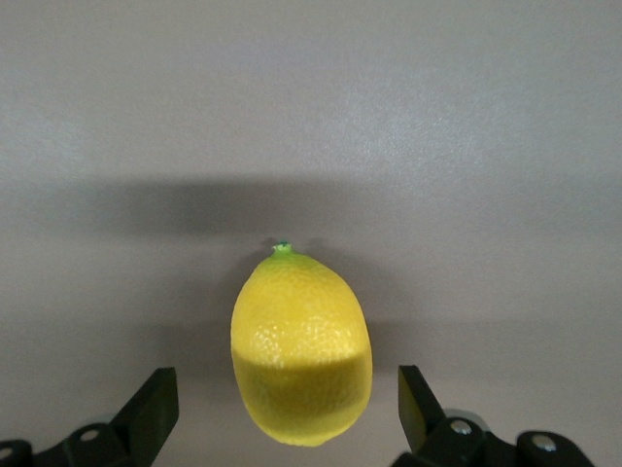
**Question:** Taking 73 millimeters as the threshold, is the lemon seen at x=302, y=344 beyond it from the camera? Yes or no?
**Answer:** yes

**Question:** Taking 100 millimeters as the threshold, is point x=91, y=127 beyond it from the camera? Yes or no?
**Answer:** yes

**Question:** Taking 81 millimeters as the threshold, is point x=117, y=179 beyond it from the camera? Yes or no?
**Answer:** yes

